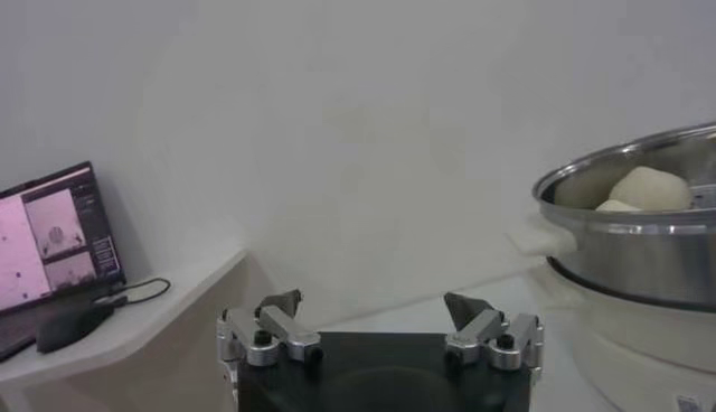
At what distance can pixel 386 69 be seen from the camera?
2.139ft

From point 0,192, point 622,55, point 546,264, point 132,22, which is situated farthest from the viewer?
point 0,192

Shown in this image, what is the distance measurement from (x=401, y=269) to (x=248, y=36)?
0.517m

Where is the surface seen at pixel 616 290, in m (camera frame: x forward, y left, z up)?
(0.301, -0.213, -0.068)

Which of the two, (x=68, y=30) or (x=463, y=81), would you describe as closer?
(x=463, y=81)

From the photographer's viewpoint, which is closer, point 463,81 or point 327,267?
point 463,81

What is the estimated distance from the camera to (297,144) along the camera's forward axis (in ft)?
2.282

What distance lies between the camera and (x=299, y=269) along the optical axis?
0.739 meters

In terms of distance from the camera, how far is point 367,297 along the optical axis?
0.731 metres

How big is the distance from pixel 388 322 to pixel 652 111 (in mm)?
569

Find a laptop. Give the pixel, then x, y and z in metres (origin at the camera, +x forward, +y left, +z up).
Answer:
[50,247], at (0.736, 0.624, -0.081)

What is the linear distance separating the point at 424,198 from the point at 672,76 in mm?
438

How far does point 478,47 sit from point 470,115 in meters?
0.114

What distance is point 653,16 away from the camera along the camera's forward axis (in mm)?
568

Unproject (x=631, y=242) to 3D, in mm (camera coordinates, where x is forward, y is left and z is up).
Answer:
(275, -205, -26)

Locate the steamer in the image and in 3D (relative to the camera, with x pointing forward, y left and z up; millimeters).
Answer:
(638, 241), at (270, -207, -25)

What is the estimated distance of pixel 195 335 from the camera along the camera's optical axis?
0.791 meters

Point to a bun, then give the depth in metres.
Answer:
(649, 188), 0.394 metres

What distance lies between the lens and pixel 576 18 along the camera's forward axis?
59.2cm

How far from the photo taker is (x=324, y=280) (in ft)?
2.416
